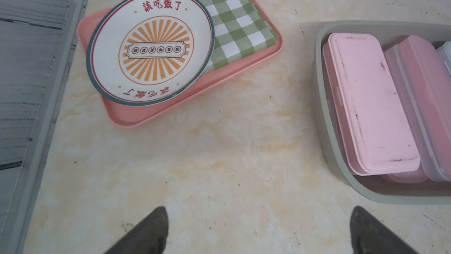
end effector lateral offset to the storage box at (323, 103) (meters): right by 0.09
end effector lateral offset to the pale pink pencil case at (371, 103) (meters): right by 0.16
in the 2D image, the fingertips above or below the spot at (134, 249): above
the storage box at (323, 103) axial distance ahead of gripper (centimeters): 15
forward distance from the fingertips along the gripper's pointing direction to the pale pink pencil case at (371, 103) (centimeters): 17
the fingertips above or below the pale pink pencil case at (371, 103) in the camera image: below
